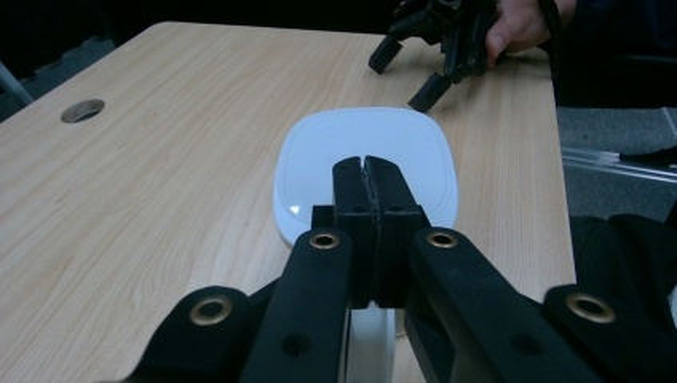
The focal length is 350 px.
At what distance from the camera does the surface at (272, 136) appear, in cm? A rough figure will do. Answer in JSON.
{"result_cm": 36}
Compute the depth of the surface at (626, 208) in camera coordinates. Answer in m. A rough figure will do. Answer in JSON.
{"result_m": 1.06}
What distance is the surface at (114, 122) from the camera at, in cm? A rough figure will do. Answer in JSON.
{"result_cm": 40}
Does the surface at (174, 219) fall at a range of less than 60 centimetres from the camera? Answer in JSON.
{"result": true}
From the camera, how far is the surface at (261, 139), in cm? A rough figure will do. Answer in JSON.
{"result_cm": 35}
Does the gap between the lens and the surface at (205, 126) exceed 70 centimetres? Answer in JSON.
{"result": false}
